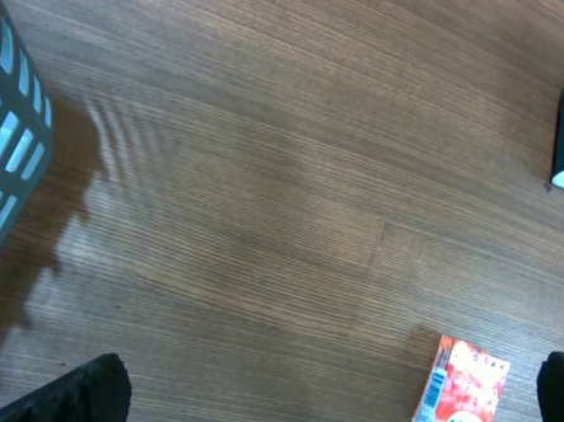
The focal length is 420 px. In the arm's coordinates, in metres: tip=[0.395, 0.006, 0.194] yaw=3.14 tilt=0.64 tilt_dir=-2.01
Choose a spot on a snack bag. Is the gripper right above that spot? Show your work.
Snack bag: at (455, 412)
Where the gripper would land: (245, 309)
Gap right in the image ≈ 0.152 m
Gap up in the image ≈ -0.075 m
Image right, in the arm's axes = (cos(yaw), sin(yaw)) = (cos(3.14), sin(3.14)) = (-1.000, 0.002)
Image up, in the arm's axes = (-sin(yaw), cos(yaw)) = (-0.002, -1.000)
Move = gap right × image right + gap up × image up = 0.152 × (-1.000, 0.002) + (-0.075) × (-0.002, -1.000) = (-0.152, 0.075) m
Target = tip + move = (0.395, 0.006) + (-0.152, 0.075) = (0.243, 0.081) m
Length of the move = √((-0.152)² + 0.075²) = 0.169 m
Lined up (within 0.02 m)? 0.169 ≥ 0.02, so no
